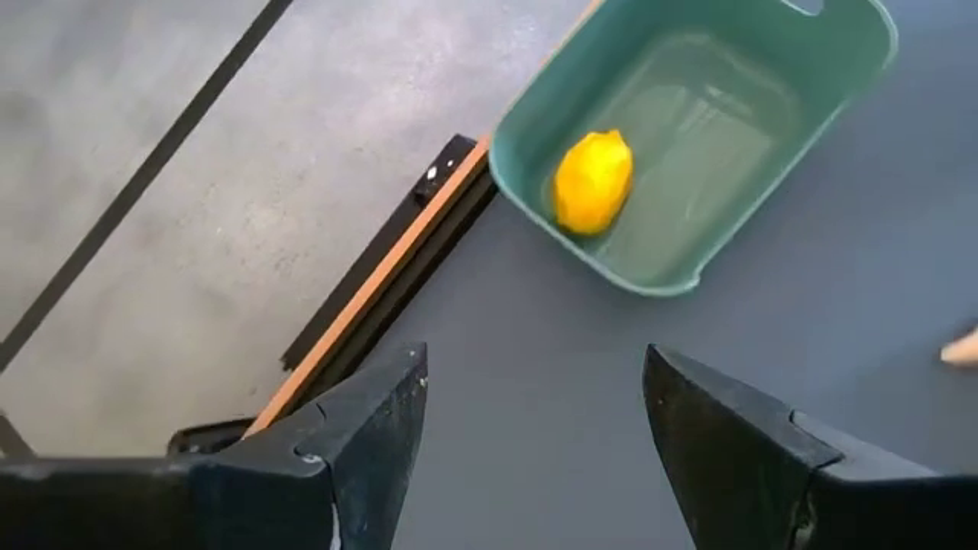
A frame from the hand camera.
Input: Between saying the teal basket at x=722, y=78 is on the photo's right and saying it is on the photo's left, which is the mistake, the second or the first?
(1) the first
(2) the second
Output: (2)
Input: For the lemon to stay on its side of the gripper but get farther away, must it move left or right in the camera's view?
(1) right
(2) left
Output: (1)
